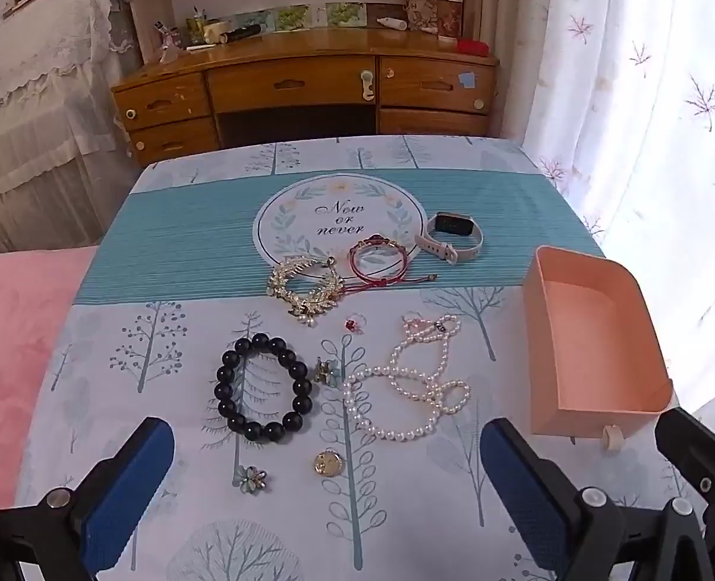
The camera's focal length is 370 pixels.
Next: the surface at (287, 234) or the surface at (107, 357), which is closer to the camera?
the surface at (107, 357)
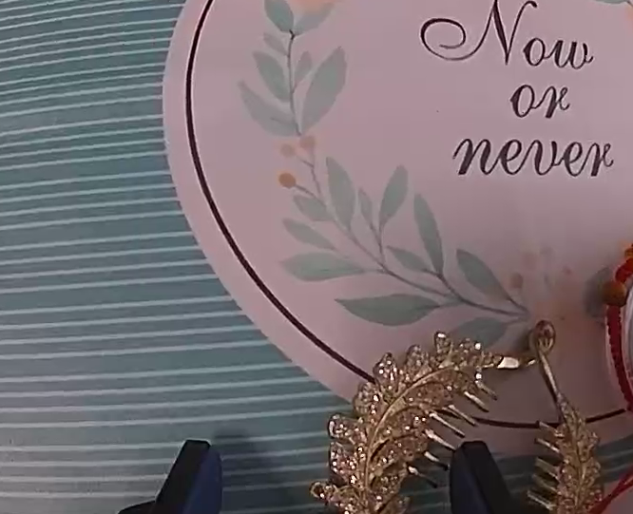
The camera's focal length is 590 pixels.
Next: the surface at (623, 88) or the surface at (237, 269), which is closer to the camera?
the surface at (237, 269)
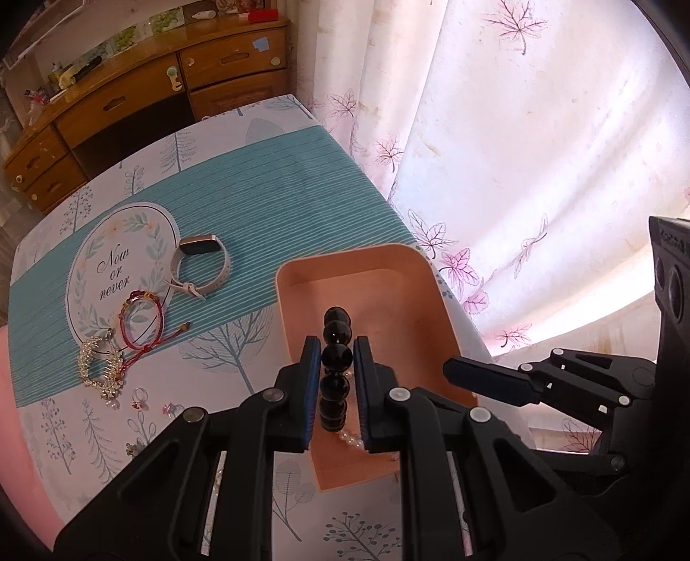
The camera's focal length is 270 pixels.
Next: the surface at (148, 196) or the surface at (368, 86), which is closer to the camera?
the surface at (148, 196)
